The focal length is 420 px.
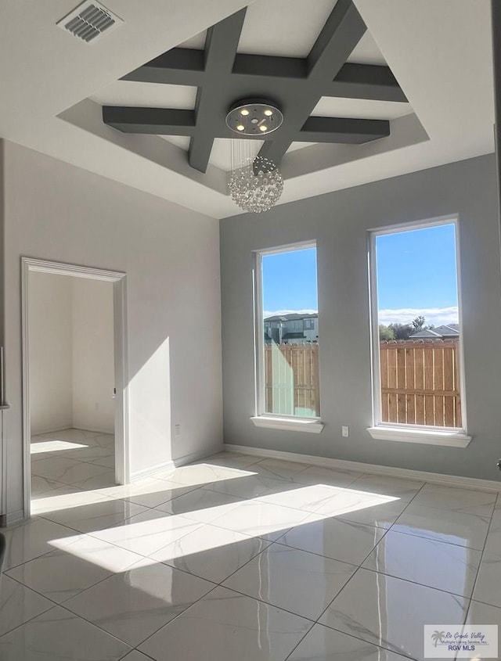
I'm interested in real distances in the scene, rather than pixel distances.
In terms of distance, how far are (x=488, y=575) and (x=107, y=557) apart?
2296mm

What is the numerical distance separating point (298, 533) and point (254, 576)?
64cm

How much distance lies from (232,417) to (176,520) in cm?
217

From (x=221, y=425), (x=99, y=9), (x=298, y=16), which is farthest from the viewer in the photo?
(x=221, y=425)

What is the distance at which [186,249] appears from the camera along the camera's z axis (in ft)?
16.3

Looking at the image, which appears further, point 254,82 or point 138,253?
point 138,253

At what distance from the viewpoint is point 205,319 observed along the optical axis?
17.2 ft

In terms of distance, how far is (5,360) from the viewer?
128 inches

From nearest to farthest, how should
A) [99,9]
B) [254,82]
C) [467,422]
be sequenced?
[99,9] < [254,82] < [467,422]

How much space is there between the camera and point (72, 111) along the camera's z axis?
3111 mm

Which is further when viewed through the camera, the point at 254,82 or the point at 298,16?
the point at 254,82

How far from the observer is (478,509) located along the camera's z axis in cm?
332

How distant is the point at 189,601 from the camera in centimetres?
222

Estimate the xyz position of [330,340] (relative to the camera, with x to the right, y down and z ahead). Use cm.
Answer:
(88, 11, 461)

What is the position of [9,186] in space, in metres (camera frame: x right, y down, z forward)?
(-1.91, -1.14, 3.31)

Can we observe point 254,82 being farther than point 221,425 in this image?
No

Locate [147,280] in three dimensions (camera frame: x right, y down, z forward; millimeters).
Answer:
(-1098, -534, 4473)

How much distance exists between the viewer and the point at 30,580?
2441 mm

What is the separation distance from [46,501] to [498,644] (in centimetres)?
341

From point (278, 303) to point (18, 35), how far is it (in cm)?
353

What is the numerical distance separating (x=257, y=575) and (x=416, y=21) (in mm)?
3176

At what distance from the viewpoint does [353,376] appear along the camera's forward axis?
4.46m

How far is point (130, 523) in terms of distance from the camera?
3197 mm
